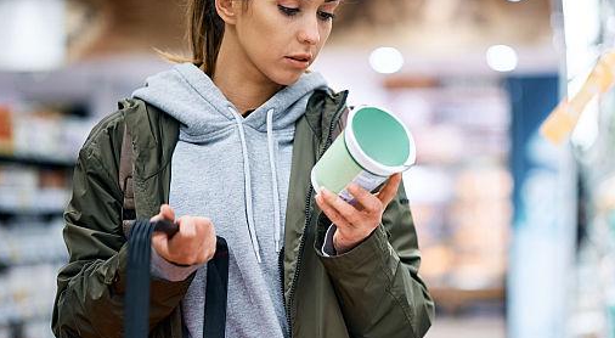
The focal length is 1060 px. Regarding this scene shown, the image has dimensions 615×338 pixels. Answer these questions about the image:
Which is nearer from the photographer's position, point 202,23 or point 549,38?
point 202,23

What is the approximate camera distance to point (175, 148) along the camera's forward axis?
1694 mm

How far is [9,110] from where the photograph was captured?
7578mm

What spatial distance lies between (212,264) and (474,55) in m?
8.55

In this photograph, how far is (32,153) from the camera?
784 centimetres

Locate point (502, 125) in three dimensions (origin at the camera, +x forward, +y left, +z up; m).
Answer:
(13.90, -2.57, 0.57)

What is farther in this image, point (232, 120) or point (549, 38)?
point (549, 38)

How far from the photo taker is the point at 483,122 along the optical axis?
45.5 ft

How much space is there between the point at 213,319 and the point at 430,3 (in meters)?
8.22

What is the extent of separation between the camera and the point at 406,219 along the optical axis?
1.74 meters

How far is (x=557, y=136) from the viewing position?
1989mm

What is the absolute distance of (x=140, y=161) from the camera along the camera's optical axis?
64.7 inches

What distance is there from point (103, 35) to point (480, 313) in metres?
6.24

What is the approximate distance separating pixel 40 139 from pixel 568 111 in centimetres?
652

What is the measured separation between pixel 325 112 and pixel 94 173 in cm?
38

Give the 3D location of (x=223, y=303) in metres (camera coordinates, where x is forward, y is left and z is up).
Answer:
(1.54, 0.12, -0.19)

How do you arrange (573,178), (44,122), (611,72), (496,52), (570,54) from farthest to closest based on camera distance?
1. (496,52)
2. (44,122)
3. (573,178)
4. (570,54)
5. (611,72)

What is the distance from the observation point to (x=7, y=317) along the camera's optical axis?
7224mm

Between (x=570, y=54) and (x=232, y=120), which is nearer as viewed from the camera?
(x=232, y=120)

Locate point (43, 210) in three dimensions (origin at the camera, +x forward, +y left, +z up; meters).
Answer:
(7.97, 1.95, -0.31)

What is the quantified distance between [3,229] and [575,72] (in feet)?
14.7

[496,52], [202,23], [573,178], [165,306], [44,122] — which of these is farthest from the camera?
[496,52]

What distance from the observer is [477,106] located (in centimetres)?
1392
